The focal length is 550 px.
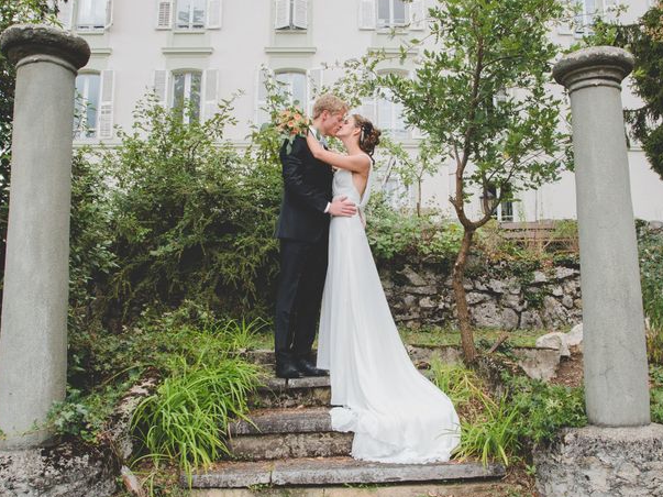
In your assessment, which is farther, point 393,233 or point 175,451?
point 393,233

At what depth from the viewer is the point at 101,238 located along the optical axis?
4.27 m

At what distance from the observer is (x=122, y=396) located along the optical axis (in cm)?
360

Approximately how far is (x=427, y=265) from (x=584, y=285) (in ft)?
13.1

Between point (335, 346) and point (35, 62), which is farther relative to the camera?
point (335, 346)

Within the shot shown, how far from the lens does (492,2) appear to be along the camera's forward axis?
392 centimetres

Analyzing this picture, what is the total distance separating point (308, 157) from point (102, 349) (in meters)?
2.10

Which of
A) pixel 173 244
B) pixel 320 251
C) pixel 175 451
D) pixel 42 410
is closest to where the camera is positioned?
pixel 42 410

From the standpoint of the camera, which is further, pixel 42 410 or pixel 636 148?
pixel 636 148

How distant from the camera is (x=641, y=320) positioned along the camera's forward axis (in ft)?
10.3

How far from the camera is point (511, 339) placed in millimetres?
6094

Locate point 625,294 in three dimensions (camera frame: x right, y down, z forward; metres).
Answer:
(1.66, 0.26, 3.12)

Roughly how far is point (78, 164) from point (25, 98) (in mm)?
1242

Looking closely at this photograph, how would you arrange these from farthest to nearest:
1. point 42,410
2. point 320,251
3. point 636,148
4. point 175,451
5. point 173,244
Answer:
point 636,148
point 173,244
point 320,251
point 175,451
point 42,410

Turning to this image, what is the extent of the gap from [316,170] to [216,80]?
14.5m

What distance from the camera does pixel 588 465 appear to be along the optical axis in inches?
116

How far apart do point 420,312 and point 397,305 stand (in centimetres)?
32

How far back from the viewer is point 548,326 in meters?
7.31

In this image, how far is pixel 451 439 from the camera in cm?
354

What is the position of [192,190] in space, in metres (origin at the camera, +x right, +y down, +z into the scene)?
(-1.57, -0.66, 6.18)

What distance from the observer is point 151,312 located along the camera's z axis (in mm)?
5950

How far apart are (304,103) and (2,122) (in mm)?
15129

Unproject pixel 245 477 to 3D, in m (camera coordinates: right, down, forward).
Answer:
(-0.50, 1.34, 3.20)
